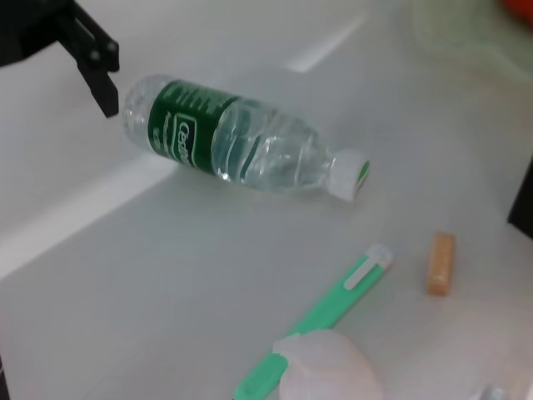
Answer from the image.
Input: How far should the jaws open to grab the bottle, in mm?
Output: 56
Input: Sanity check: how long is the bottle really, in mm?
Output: 179
